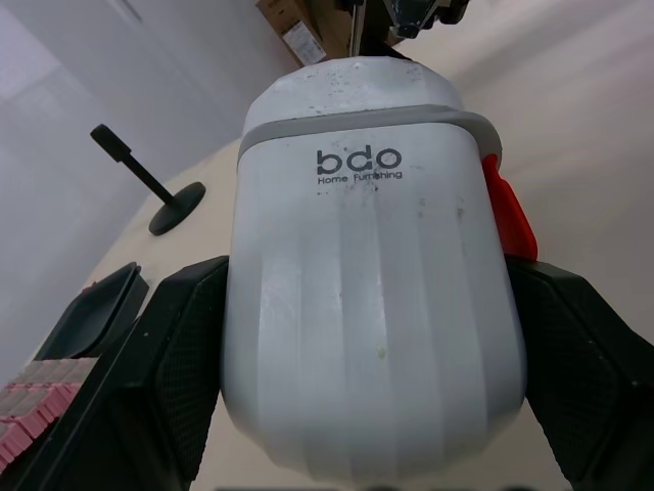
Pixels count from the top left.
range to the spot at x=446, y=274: 2.9 in.
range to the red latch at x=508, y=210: 3.7 in.
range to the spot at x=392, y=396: 2.7 in.
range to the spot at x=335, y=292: 2.9 in.
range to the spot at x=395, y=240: 3.0 in.
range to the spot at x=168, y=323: 2.5 in.
